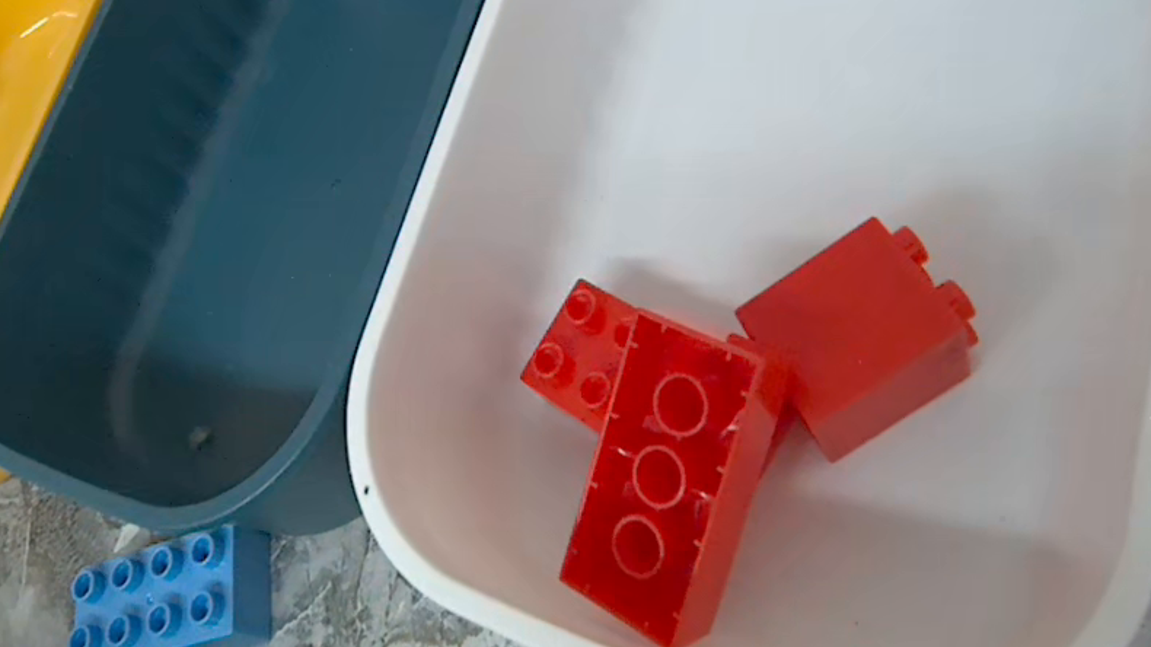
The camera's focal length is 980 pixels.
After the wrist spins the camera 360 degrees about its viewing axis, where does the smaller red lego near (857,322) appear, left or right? Right
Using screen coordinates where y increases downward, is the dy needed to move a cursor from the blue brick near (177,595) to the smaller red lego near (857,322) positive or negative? Negative
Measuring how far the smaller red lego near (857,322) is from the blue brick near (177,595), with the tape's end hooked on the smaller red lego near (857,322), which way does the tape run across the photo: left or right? Left
